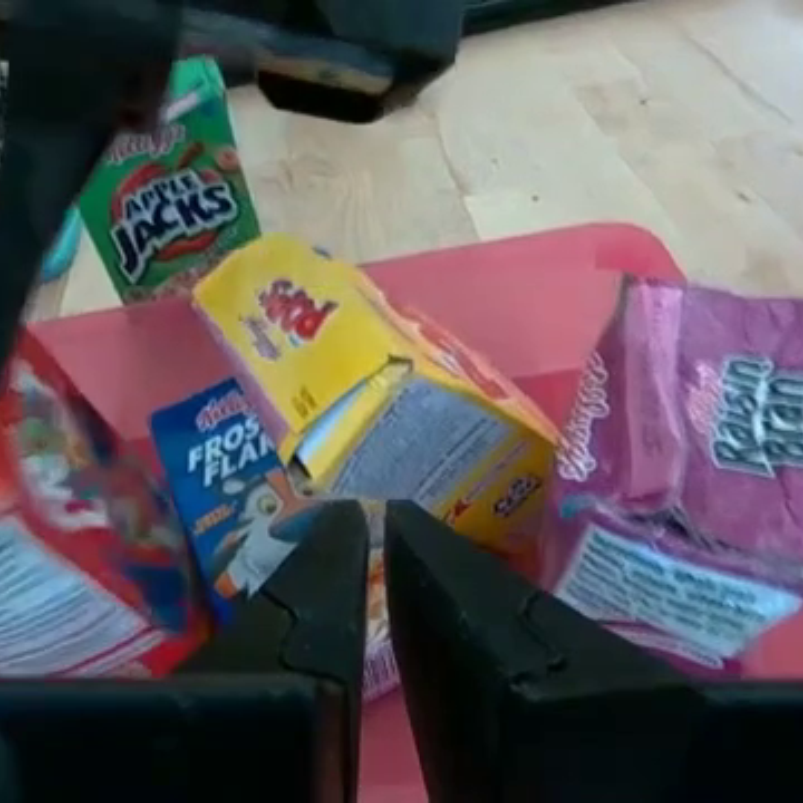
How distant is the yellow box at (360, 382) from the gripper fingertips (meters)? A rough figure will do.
0.06 meters from the fingertips.
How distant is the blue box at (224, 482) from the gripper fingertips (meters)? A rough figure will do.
0.14 meters from the fingertips.
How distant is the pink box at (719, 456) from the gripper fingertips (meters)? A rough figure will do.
0.07 meters from the fingertips.
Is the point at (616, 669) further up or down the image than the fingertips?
The point at (616, 669) is further down in the image.
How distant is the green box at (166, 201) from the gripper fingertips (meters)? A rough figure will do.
0.24 meters from the fingertips.
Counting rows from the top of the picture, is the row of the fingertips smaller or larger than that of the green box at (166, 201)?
The row number is larger for the fingertips.
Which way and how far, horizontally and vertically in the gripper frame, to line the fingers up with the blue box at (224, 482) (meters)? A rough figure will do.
It's 0.04 meters to the left and 0.06 meters down.
